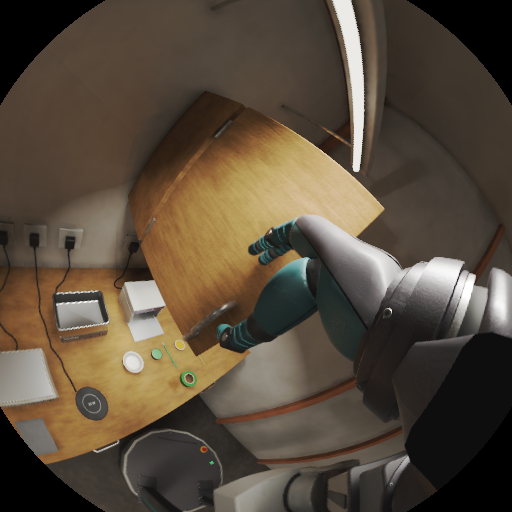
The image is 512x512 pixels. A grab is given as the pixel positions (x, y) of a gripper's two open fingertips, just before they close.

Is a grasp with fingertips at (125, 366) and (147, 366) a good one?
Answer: No

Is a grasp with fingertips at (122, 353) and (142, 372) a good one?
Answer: Yes

